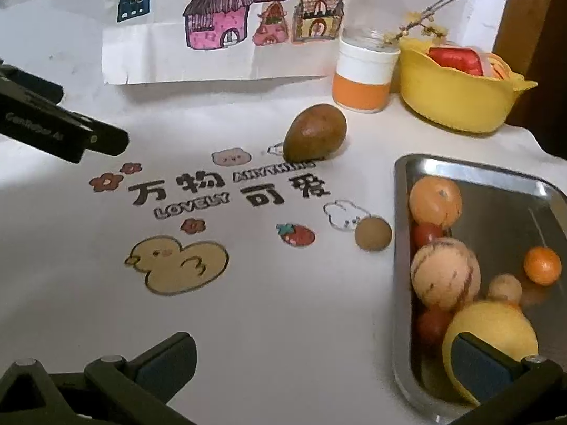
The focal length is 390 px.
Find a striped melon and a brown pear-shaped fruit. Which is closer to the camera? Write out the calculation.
Striped melon: pixel (446, 274), depth ≈ 23.8 cm
Brown pear-shaped fruit: pixel (315, 132), depth ≈ 36.5 cm
Depths: 23.8 < 36.5
Answer: striped melon
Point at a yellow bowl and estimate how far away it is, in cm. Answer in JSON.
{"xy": [461, 100], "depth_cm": 47.1}
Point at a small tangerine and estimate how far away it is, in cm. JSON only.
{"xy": [541, 266], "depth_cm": 28.3}
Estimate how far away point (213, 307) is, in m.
0.235
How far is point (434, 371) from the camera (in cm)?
22.0
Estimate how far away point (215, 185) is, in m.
0.335
